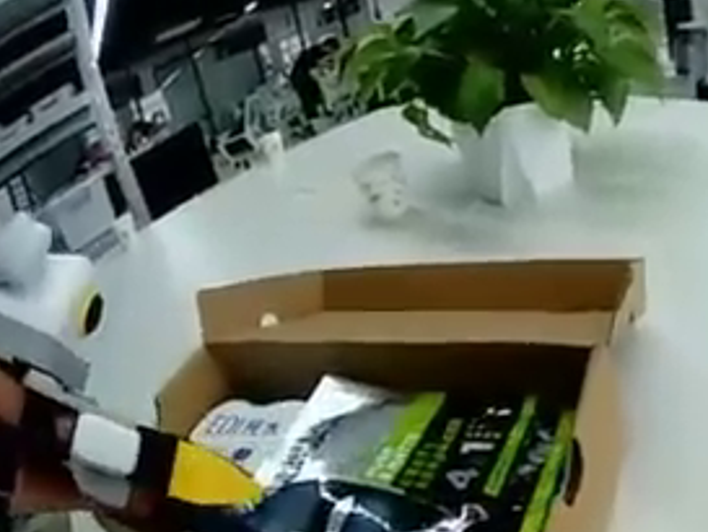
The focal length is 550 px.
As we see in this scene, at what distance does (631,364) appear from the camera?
33.3cm

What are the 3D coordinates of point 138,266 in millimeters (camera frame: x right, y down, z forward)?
(-479, -14, 1139)

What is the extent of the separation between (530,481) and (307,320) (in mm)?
296

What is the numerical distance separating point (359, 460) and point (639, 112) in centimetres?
94.2

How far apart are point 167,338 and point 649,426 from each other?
23.49 inches

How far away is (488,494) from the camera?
21.5cm

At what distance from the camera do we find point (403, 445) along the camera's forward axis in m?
0.265

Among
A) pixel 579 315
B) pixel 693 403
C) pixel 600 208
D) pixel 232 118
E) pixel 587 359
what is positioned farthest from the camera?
pixel 232 118

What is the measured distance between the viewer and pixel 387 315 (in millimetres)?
462

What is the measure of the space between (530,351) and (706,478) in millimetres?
122

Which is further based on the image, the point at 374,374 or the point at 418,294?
the point at 418,294

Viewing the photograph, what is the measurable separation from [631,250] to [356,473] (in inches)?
14.19

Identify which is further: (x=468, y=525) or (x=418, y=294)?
(x=418, y=294)

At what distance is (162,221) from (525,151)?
1.140 meters

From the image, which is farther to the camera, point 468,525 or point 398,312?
point 398,312

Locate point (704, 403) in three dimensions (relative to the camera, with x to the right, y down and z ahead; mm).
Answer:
(210, 83, 275)

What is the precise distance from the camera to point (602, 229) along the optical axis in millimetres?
530

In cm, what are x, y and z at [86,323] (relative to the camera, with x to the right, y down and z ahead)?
(-15.1, 2.4, 27.7)

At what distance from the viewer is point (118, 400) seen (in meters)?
0.599

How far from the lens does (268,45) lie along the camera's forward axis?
6062 millimetres

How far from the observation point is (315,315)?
19.88 inches

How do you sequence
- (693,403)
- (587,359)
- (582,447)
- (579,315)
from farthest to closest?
(579,315) > (693,403) > (587,359) > (582,447)

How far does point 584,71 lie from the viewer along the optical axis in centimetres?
56.5
